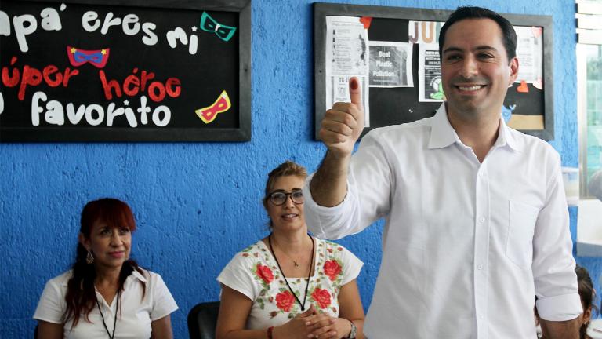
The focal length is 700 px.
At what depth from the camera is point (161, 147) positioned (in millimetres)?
2756

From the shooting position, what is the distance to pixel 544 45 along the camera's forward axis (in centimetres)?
324

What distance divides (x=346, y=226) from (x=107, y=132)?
1618 mm

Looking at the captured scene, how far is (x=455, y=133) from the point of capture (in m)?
1.43

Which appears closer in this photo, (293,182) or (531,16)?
(293,182)

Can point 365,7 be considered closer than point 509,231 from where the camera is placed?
No

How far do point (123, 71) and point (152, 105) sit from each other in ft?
0.56

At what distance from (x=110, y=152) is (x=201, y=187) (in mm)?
379

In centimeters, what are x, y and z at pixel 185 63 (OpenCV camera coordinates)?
(-46, -42, 278)

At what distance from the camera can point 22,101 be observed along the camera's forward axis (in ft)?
8.53

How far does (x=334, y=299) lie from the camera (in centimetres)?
245

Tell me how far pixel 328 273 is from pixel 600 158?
1731 mm

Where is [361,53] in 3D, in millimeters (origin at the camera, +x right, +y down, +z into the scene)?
(260, -495, 2986)

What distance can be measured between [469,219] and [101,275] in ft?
5.23

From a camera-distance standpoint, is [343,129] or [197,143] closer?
[343,129]

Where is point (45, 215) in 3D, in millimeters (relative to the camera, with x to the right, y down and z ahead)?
(-967, 174, 2645)

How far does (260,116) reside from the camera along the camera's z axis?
288 cm

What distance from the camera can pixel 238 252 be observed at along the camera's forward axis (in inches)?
106

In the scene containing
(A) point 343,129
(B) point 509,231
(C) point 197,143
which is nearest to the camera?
(A) point 343,129

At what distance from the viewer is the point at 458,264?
53.7 inches

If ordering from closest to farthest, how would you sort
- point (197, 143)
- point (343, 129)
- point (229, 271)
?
point (343, 129) → point (229, 271) → point (197, 143)

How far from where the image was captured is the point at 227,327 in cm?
228

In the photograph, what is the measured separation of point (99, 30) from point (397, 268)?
5.81ft
